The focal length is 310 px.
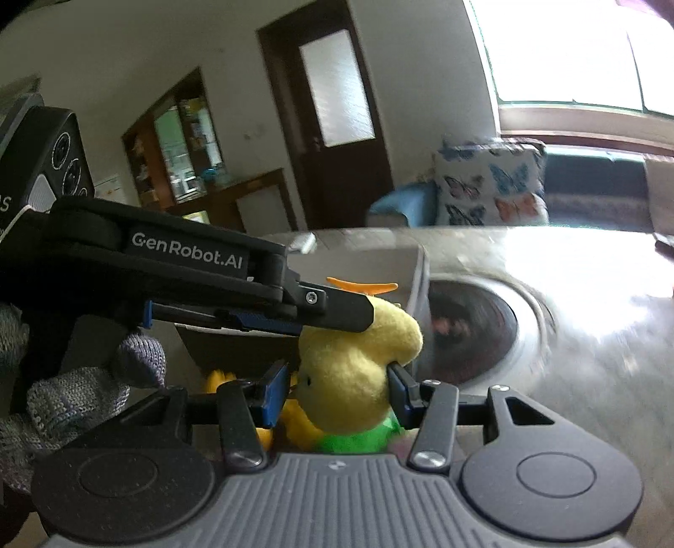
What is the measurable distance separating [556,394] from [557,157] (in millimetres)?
1735

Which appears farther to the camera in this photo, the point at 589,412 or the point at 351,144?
the point at 351,144

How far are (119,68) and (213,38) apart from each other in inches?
75.54

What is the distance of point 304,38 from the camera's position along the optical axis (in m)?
2.011

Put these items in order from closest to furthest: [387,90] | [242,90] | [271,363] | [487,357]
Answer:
[487,357]
[271,363]
[387,90]
[242,90]

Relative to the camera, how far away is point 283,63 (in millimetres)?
2156

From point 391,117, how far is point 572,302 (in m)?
1.989

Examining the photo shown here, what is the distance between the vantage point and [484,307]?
339 millimetres

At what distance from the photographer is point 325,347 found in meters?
0.136

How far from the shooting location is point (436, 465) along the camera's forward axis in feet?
0.177

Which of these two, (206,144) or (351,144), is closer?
(351,144)

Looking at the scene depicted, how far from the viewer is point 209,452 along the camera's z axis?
9.56 inches

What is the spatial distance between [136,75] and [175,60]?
2.963 ft

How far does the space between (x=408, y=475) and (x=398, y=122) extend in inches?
86.75

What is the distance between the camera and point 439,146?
1558mm

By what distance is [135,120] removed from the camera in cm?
317.6

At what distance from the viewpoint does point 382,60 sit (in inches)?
65.19

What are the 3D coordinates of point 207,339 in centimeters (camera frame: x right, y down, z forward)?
(-14.6, 5.2, 33.0)

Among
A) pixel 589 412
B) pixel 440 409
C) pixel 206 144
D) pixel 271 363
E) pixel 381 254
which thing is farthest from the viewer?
pixel 206 144

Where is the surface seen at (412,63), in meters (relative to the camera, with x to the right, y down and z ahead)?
(0.490, -1.477, 1.583)

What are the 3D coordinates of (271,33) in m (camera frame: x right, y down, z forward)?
(-0.556, -2.235, 1.976)

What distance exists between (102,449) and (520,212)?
164.2 centimetres
